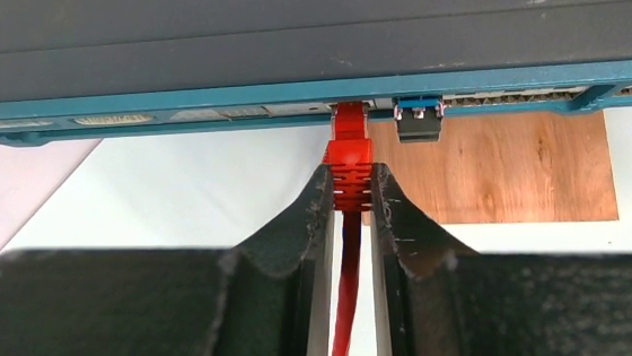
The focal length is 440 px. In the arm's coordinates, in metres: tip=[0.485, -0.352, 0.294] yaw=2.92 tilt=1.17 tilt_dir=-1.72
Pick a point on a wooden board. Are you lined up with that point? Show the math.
Wooden board: pixel (533, 166)
Where the gripper would land if it went straight down: (352, 174)
Error right in the image ≈ 0.117 m
Error up in the image ≈ 0.047 m
Image right, in the arm's axes = (cos(yaw), sin(yaw)) = (cos(2.92), sin(2.92)) = (-0.976, 0.220)
Image up, in the arm's axes = (-sin(yaw), cos(yaw)) = (-0.220, -0.976)
Move = error right × image right + error up × image up = 0.117 × (-0.976, 0.220) + 0.047 × (-0.220, -0.976) = (-0.125, -0.020) m
Target = tip + move = (0.485, -0.352) + (-0.125, -0.020) = (0.360, -0.372) m
Length of the move = √((-0.125)² + (-0.020)²) = 0.127 m
Lined up (within 0.02 m)? 0.127 ≥ 0.02, so no
